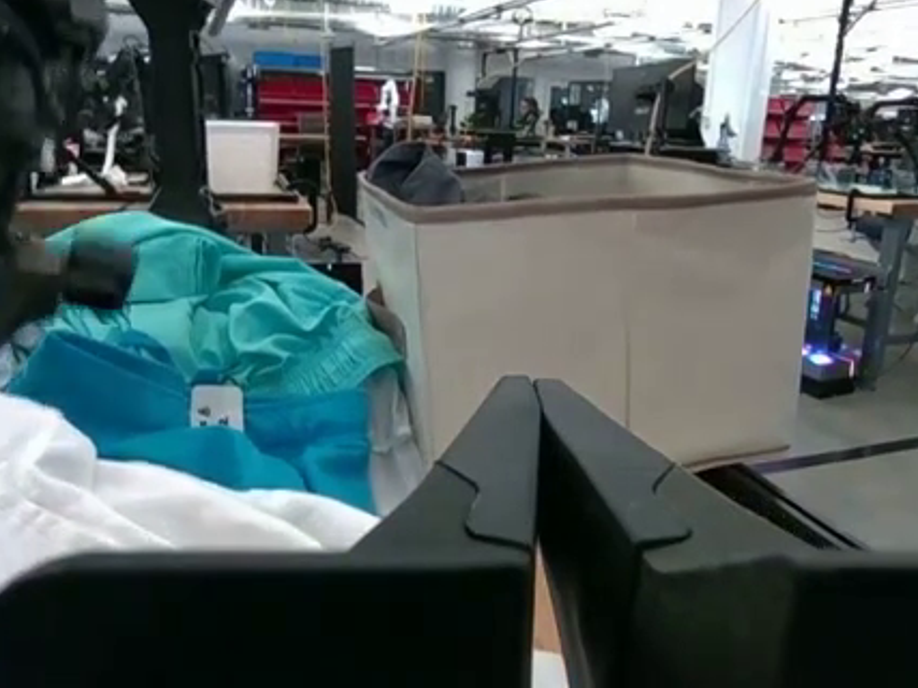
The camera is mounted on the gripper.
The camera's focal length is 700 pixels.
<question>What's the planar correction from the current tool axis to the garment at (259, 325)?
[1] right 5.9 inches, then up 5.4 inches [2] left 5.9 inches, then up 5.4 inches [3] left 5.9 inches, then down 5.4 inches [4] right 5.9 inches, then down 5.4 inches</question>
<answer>3</answer>
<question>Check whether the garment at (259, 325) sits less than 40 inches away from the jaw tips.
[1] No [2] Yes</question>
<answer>2</answer>
